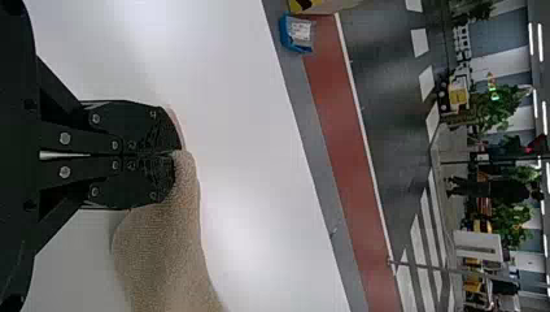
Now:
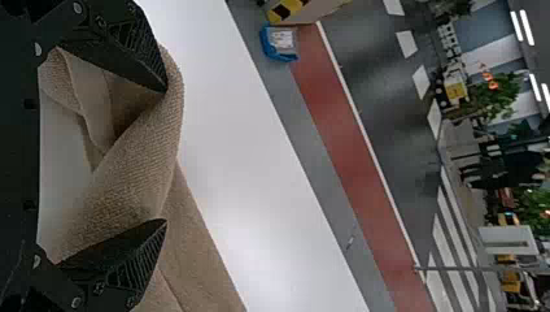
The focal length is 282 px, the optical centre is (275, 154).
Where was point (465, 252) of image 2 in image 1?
[436, 252]
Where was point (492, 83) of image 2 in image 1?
[494, 95]
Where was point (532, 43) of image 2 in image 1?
[541, 59]
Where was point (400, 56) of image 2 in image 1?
[410, 54]
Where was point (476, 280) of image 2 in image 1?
[442, 277]
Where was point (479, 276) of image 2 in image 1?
[445, 274]
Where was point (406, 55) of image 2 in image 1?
[417, 54]
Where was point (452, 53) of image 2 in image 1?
[462, 57]
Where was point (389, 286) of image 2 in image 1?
[362, 275]
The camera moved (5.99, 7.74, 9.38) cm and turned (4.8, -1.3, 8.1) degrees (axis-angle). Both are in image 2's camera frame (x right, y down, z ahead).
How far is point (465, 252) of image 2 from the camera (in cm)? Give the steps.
In image 1: (436, 252)
Lens distortion: small
With the camera's turn undone = (436, 252) rotated by (-4.8, 1.3, -8.1) degrees = (464, 255)
Disparity in y = 255 - 252 = 3 px, too small to triangulate
Depth ~ 514.3 cm
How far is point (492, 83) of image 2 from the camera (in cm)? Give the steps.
In image 1: (494, 95)
Lens distortion: small
With the camera's turn undone = (494, 95) rotated by (-4.8, 1.3, -8.1) degrees = (491, 88)
Disparity in y = 88 - 83 = 5 px, too small to triangulate
Depth ~ 742.1 cm
